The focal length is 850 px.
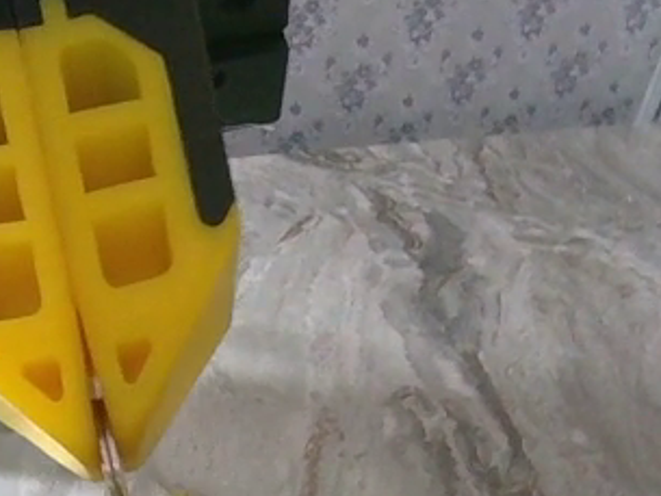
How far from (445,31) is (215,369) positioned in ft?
1.440

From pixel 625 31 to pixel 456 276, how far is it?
0.394 metres

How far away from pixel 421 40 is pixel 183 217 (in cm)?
73.5

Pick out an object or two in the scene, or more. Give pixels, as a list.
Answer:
- thin silvery metal keyring [111,477]

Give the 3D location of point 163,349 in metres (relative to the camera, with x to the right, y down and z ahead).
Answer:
(-0.023, 0.014, 0.115)

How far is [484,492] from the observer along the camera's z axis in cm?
48.8

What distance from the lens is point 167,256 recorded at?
120 millimetres

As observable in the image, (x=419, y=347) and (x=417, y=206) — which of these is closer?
(x=419, y=347)

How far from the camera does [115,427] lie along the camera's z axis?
0.369 feet

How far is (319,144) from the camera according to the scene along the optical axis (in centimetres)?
85.1

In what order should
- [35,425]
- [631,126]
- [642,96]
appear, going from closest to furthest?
[35,425] < [631,126] < [642,96]

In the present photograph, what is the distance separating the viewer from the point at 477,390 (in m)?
0.556

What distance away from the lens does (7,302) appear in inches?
4.64

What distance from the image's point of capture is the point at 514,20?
846 mm

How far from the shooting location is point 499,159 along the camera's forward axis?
31.68 inches

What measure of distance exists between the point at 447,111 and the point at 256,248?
0.317m

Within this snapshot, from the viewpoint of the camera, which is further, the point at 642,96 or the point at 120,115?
the point at 642,96

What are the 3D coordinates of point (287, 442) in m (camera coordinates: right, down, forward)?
(-0.026, 0.116, 0.498)
